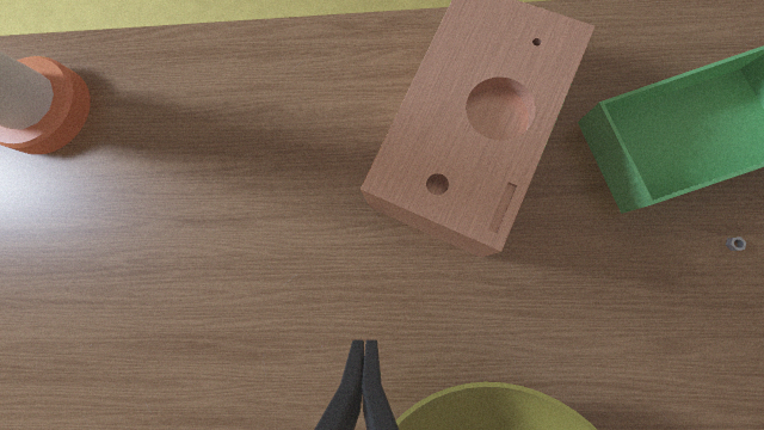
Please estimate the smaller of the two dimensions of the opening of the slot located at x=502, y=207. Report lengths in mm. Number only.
6
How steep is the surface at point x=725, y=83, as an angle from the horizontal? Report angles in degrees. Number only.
1
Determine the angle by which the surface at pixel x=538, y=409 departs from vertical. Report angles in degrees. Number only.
39
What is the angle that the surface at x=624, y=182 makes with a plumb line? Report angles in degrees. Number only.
0
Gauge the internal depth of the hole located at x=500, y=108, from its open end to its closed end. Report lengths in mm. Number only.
13
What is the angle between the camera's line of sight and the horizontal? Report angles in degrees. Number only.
79
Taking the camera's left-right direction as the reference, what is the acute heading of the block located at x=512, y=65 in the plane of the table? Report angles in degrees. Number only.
65
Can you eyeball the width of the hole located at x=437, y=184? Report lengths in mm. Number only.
15
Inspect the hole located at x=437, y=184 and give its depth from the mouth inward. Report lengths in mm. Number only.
16
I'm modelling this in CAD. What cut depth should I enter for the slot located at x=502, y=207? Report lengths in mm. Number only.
4
